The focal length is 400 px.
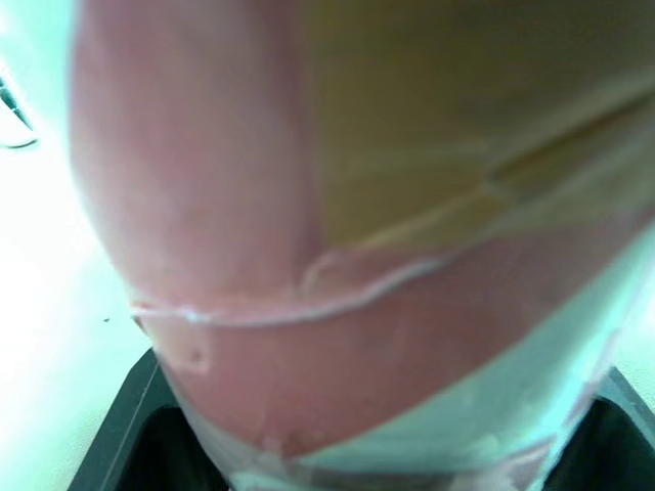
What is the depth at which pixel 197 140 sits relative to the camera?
0.252 ft

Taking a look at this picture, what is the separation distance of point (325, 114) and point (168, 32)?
0.103ft

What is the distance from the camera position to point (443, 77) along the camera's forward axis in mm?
69

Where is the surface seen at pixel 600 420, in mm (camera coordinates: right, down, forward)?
(45, 29, 65)

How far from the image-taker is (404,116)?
0.230ft

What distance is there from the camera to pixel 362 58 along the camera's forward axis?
6.6 cm

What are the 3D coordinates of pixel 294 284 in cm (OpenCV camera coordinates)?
(-0.6, 0.7, 7.5)

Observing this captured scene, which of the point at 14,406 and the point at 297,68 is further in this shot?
the point at 14,406

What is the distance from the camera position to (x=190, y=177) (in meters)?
0.089

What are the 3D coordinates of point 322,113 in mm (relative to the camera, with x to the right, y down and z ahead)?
(-1, -23, 69)

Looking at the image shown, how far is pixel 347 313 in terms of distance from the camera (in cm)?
6.7

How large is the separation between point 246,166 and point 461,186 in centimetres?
4.1

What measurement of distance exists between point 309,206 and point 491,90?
0.040 metres

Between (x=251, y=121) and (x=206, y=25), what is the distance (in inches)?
0.67

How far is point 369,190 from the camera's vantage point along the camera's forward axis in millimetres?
74

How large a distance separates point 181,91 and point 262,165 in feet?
0.063

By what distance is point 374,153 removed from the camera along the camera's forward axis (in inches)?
2.84

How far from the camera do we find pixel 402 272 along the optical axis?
7.2 cm

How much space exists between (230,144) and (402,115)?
0.032 metres
